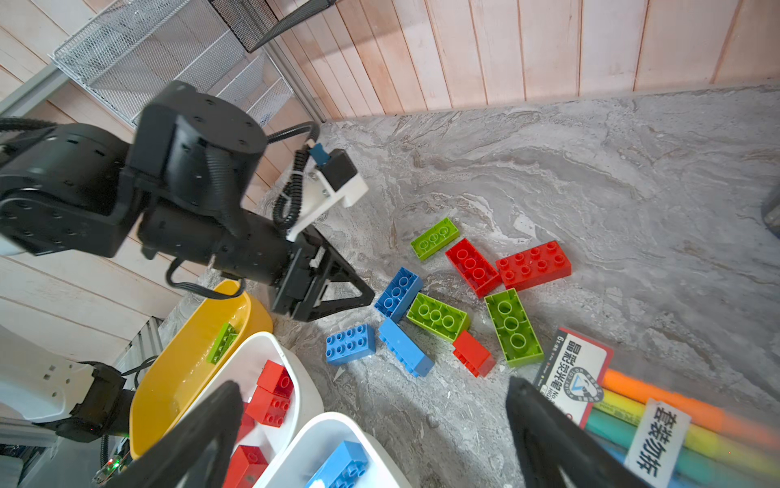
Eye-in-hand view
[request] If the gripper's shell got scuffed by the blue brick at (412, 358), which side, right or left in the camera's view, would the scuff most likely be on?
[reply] Right.
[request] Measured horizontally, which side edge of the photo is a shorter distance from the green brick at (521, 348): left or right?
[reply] Right.
